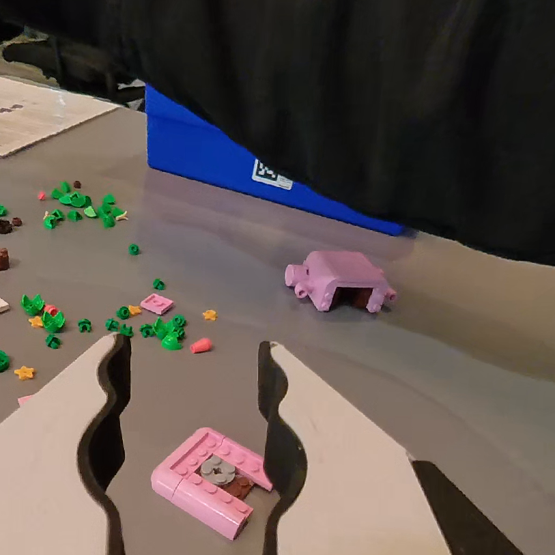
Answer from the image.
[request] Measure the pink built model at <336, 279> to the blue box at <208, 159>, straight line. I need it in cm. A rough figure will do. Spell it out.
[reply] Twenty-five centimetres.
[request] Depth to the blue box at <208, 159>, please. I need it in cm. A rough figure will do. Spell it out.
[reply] Fifty-eight centimetres.
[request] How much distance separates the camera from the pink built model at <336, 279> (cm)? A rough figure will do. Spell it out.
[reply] Thirty-nine centimetres.
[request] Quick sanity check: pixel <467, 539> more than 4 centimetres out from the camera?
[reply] Yes.
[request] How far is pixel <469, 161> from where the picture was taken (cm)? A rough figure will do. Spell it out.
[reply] Thirty centimetres.
